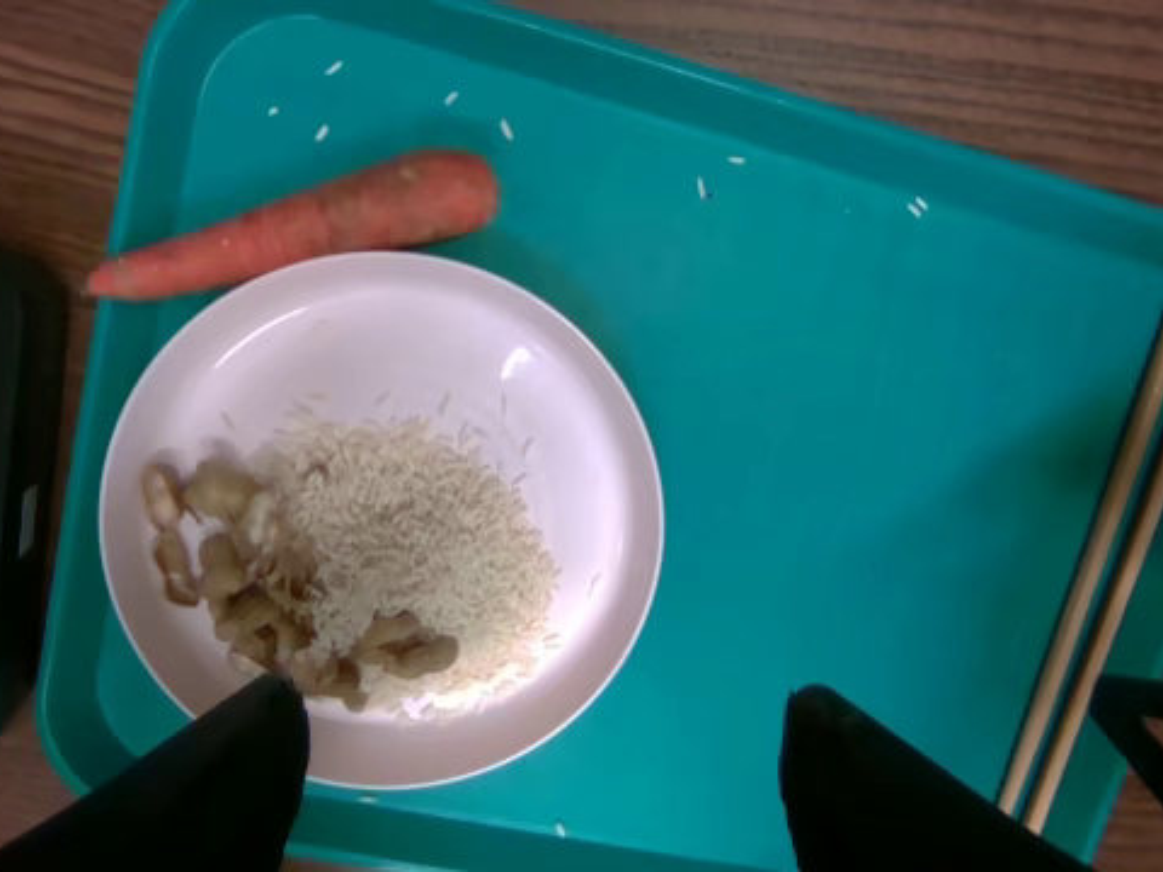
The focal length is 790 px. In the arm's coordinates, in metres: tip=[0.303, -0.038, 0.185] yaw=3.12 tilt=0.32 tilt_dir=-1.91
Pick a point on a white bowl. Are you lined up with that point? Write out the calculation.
White bowl: at (359, 335)
Where the gripper would land: (489, 456)
Offset right in the picture ≈ -0.044 m
Offset up in the picture ≈ 0.042 m
Picture right, in the arm's axes = (cos(yaw), sin(yaw)) = (cos(3.12), sin(3.12)) = (-1.000, 0.022)
Picture up, in the arm's axes = (-sin(yaw), cos(yaw)) = (-0.022, -1.000)
Move = offset right × picture right + offset up × picture up = -0.044 × (-1.000, 0.022) + 0.042 × (-0.022, -1.000) = (0.043, -0.043) m
Goal = tip + move = (0.303, -0.038) + (0.043, -0.043) = (0.346, -0.081) m
Distance to move = √(0.043² + (-0.043)²) = 0.061 m
Lined up (within 0.02 m)? 0.061 ≥ 0.02, so no
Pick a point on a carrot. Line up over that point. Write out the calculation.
Carrot: at (417, 197)
Where the gripper would land: (489, 456)
Offset right in the picture ≈ -0.023 m
Offset up in the picture ≈ 0.084 m
Picture right, in the arm's axes = (cos(yaw), sin(yaw)) = (cos(3.12), sin(3.12)) = (-1.000, 0.022)
Picture up, in the arm's axes = (-sin(yaw), cos(yaw)) = (-0.022, -1.000)
Move = offset right × picture right + offset up × picture up = -0.023 × (-1.000, 0.022) + 0.084 × (-0.022, -1.000) = (0.021, -0.085) m
Goal = tip + move = (0.303, -0.038) + (0.021, -0.085) = (0.324, -0.123) m
Distance to move = √(0.021² + (-0.085)²) = 0.088 m
Already lined up (within 0.02 m)? 0.088 ≥ 0.02, so no
